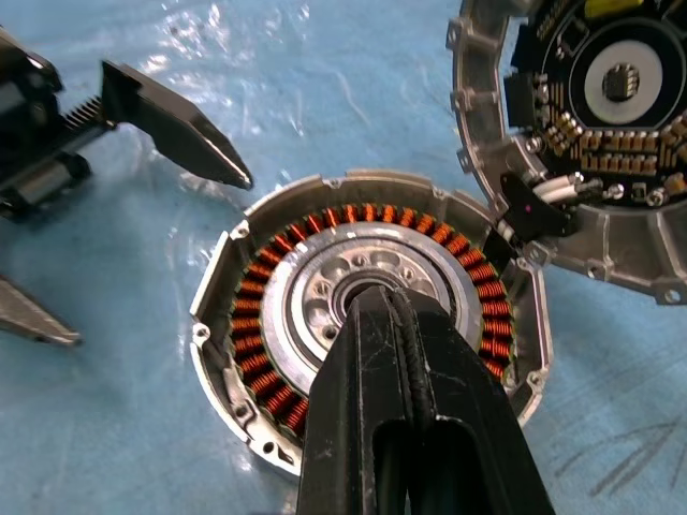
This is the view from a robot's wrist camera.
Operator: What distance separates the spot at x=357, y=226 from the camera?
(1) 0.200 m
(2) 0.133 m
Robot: (2) 0.133 m
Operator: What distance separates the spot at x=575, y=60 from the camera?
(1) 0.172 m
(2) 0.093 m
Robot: (2) 0.093 m
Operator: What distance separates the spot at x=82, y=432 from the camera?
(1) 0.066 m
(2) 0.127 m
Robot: (2) 0.127 m
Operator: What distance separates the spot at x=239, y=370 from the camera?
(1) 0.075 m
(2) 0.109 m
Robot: (2) 0.109 m
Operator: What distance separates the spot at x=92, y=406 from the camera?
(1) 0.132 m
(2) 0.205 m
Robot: (1) 0.132 m
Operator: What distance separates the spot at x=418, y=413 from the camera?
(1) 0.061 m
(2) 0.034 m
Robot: (1) 0.061 m
